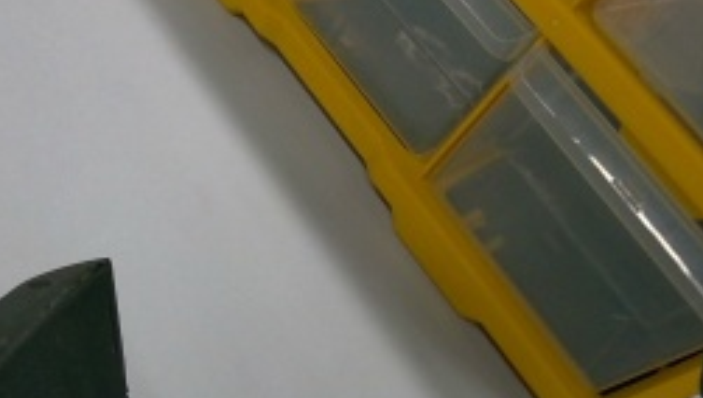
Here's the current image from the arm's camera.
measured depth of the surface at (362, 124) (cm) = 27.9
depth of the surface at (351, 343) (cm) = 23.3
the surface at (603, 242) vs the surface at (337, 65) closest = surface at (603, 242)
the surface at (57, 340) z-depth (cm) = 6.3
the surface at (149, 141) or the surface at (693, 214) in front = surface at (693, 214)
